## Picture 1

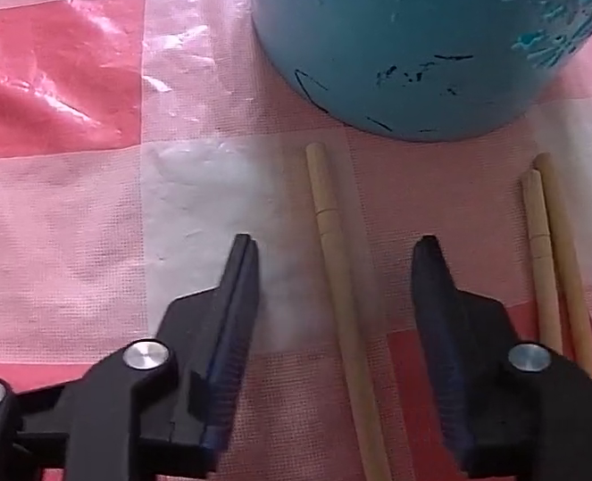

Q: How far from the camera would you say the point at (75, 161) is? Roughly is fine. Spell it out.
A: Fourteen centimetres
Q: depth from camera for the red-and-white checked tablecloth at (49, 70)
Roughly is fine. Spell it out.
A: Fifteen centimetres
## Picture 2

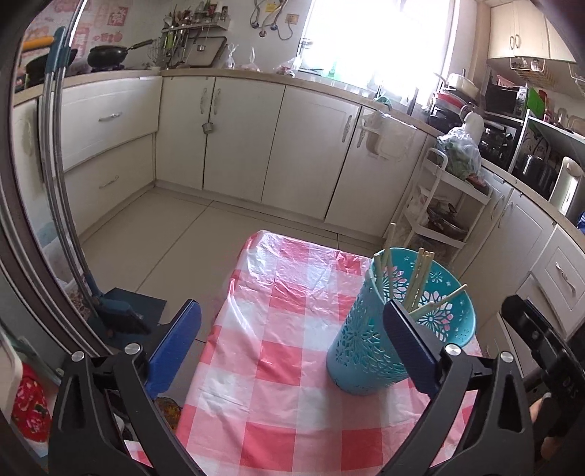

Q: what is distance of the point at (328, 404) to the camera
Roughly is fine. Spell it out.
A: Twenty-one centimetres
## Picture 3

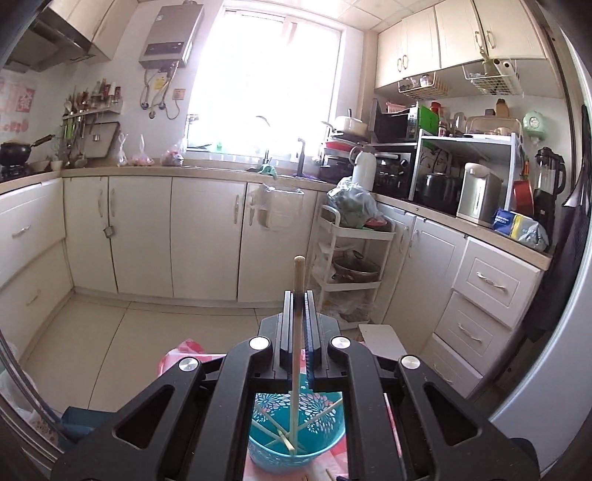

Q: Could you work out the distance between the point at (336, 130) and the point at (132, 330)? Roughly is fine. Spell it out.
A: One hundred seventy-seven centimetres
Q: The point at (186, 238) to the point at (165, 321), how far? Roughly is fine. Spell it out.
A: Forty-seven centimetres
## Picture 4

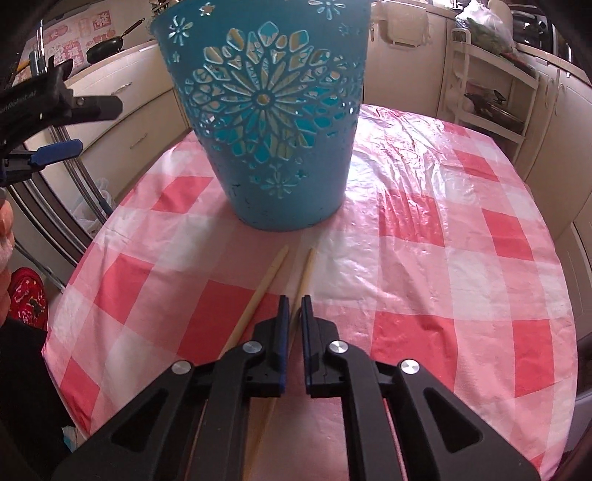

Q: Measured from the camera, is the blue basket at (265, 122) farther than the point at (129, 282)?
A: Nope
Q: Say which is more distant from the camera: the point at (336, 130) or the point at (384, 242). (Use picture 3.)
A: The point at (336, 130)
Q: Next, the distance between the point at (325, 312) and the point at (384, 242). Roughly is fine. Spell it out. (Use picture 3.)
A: Forty-nine centimetres
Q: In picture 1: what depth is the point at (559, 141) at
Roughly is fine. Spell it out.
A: Fifteen centimetres
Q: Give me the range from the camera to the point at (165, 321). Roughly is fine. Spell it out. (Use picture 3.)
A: One hundred four centimetres
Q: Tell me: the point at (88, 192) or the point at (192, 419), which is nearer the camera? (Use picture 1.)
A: The point at (192, 419)
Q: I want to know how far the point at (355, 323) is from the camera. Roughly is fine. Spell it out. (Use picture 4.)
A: Twelve centimetres
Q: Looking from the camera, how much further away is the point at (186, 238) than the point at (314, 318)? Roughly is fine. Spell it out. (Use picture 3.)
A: Ninety-six centimetres
